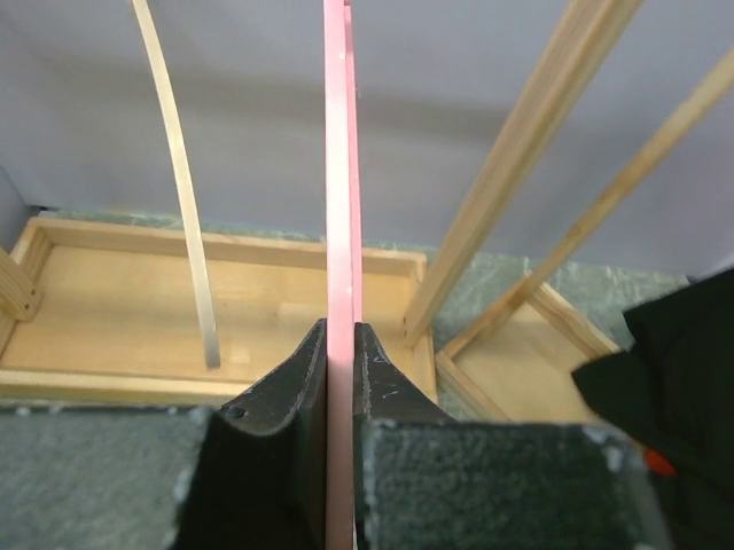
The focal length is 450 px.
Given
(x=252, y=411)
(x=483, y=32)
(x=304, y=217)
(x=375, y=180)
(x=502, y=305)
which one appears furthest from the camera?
(x=304, y=217)

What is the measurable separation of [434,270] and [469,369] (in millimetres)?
204

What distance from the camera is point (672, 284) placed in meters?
0.829

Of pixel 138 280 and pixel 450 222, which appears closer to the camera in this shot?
pixel 138 280

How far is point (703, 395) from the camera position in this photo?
0.504 meters

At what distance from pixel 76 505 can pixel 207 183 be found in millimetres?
695

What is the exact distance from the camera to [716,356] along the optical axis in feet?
1.660

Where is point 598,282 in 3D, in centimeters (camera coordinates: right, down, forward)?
(41.7, 0.8, 80.0)

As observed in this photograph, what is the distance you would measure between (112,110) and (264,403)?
24.37 inches

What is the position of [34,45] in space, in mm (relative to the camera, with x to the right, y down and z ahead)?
(-369, -260, 496)

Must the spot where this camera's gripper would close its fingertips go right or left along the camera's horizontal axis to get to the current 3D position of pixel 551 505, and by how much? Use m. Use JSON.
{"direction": "right", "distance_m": 0.019}

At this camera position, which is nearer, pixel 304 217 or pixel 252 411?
pixel 252 411

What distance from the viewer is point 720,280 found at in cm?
54.6

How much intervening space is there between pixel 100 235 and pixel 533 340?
669mm

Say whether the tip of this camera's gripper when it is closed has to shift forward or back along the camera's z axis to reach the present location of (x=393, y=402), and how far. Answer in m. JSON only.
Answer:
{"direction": "back", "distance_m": 0.068}

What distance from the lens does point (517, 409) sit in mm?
642

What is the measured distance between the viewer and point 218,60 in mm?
509

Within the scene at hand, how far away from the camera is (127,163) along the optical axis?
639 millimetres

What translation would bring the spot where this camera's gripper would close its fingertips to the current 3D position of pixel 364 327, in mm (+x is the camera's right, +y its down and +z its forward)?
(6, -3, -14)

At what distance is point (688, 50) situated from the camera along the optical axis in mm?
497

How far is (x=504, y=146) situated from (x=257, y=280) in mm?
434

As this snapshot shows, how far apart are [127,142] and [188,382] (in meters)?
0.337

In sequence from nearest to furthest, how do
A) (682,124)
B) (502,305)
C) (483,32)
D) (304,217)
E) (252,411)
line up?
(252,411) < (682,124) < (483,32) < (502,305) < (304,217)

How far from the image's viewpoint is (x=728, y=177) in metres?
0.651

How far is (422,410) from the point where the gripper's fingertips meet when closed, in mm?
73

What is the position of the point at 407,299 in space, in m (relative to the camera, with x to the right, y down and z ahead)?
(0.066, 0.034, 0.703)

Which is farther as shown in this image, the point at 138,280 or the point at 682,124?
the point at 138,280
